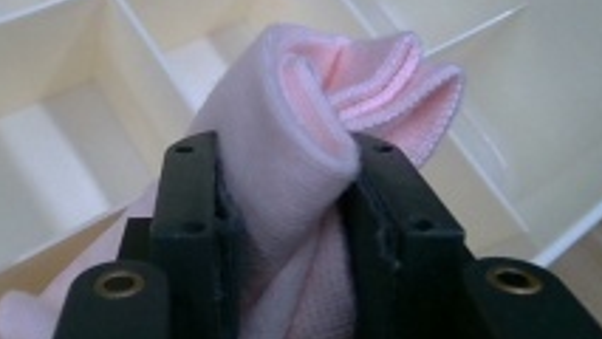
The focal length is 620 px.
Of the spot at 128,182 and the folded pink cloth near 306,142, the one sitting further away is the spot at 128,182.
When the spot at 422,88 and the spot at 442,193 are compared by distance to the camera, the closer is the spot at 422,88.
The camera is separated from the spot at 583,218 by 14 cm.
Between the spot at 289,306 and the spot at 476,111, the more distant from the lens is the spot at 476,111.
